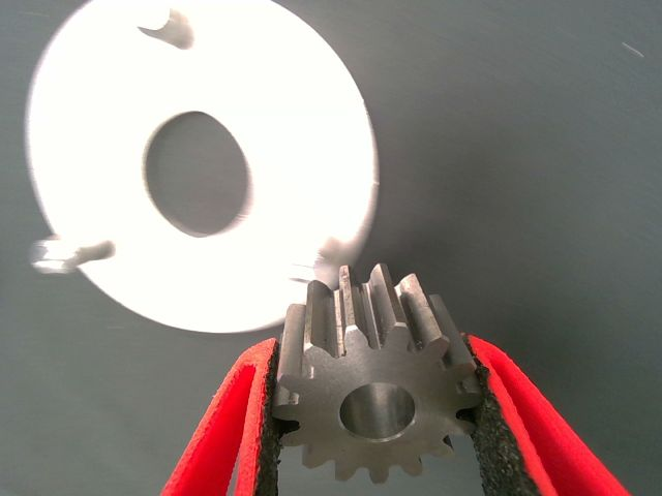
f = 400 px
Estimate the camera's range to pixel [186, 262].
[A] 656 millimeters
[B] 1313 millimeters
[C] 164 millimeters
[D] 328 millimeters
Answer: [C] 164 millimeters
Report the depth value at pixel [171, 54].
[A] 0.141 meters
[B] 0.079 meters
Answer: [A] 0.141 meters
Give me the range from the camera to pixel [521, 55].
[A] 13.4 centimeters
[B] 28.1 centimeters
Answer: [A] 13.4 centimeters
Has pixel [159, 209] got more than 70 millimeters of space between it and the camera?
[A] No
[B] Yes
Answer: [B] Yes
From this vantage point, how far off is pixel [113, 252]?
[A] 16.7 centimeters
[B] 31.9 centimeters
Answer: [A] 16.7 centimeters
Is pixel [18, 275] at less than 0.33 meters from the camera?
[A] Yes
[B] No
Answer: [A] Yes
